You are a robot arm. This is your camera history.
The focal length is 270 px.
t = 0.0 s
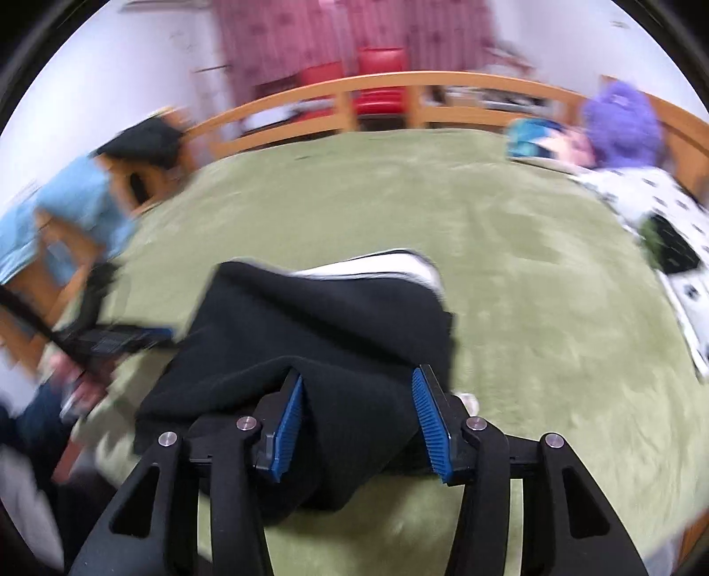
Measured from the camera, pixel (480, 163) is 63 cm away.
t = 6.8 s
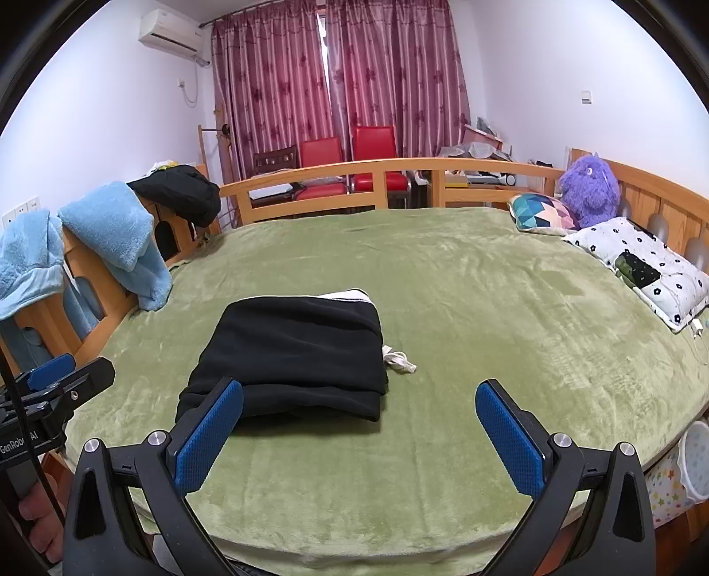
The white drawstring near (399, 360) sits 43 cm from the camera.
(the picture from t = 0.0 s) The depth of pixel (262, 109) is 88 cm.
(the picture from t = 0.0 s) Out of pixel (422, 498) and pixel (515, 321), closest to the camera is pixel (422, 498).
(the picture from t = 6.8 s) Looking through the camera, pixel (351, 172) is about 112 cm away.
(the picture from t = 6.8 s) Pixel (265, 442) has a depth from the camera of 34 cm.
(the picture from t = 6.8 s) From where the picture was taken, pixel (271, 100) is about 191 cm away.
